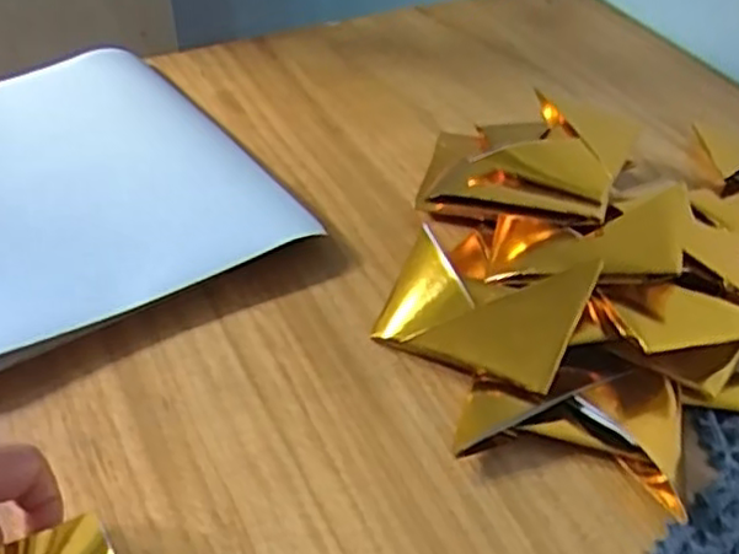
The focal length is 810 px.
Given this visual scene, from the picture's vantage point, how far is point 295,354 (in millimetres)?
409

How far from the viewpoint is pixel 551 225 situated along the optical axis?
44.7cm

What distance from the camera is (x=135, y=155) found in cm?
50.1

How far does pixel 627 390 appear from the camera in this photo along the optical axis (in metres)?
0.41

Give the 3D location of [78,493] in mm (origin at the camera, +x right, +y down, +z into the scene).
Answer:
(-125, 93, 348)

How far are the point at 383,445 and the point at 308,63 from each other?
13.64 inches

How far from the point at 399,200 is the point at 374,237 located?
36 millimetres

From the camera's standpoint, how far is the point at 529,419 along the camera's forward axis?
38.0cm

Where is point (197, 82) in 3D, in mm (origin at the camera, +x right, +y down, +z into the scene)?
(-128, -145, 592)

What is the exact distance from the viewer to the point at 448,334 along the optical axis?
403mm

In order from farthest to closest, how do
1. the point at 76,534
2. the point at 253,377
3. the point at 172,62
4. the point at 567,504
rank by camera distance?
1. the point at 172,62
2. the point at 253,377
3. the point at 567,504
4. the point at 76,534

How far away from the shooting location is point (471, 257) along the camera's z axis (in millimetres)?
483

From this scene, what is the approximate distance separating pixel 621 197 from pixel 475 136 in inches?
4.75

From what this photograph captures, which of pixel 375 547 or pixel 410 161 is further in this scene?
pixel 410 161

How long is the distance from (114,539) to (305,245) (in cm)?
18.5

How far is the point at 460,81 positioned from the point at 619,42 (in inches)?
6.43

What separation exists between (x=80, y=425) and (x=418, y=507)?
0.516 ft

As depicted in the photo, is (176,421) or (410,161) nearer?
(176,421)

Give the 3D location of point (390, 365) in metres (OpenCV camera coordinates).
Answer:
(0.010, 0.044, 0.410)

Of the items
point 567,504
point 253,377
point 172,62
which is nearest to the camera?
point 567,504

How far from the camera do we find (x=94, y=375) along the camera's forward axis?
39.4 cm

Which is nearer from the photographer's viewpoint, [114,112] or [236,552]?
[236,552]

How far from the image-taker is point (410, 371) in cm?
40.9
